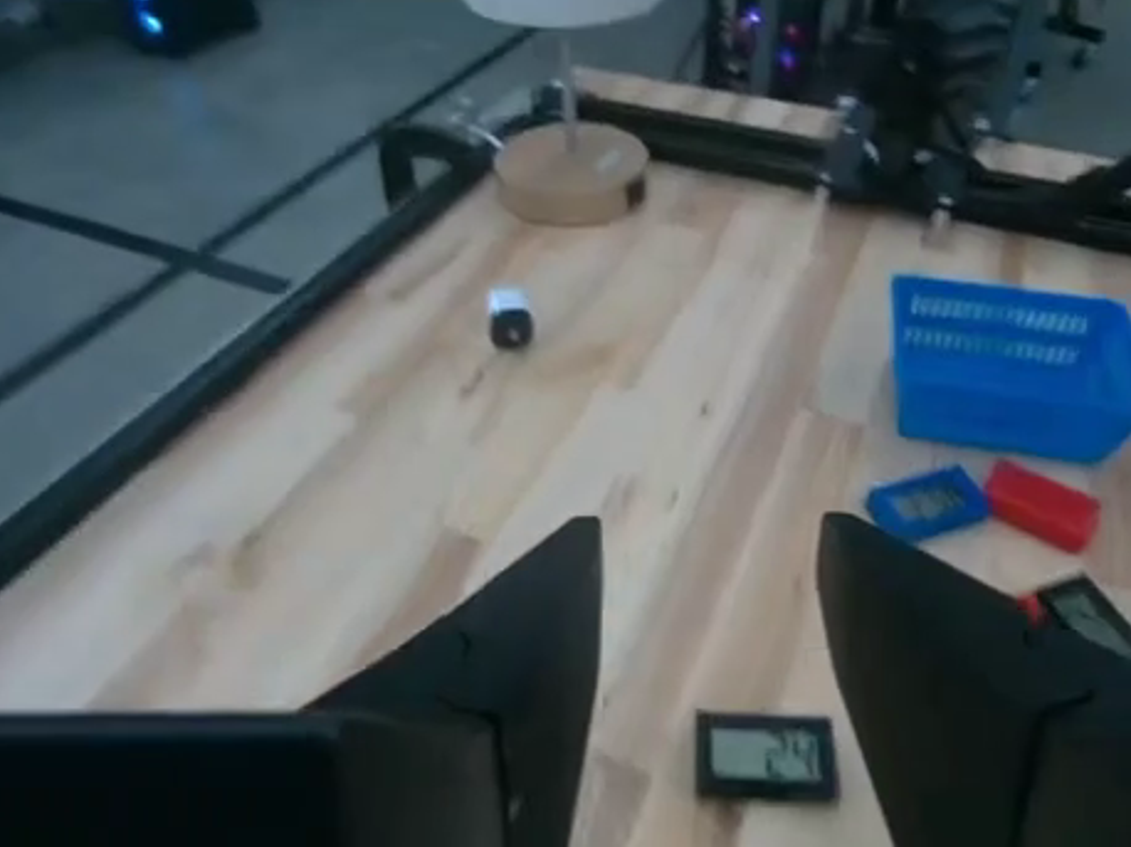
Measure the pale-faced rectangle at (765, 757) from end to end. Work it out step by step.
Actual size ≈ 6.2 cm
Endpoints: (698, 754), (836, 761)
Size in the image = √((836 − 698)² + (761 − 754)²) = 138 px
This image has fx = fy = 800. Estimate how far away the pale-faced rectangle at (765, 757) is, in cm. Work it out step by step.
Distance from the camera = focal length × actual size / size in the image = 800 × 6.2 / 138 = 35.9 cm
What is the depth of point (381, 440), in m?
0.514
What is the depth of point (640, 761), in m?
0.367
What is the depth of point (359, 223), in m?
2.432
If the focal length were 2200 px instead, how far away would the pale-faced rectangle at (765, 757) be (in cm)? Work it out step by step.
Distance from the camera = focal length × actual size / size in the image = 2200 × 6.2 / 138 = 98.8 cm
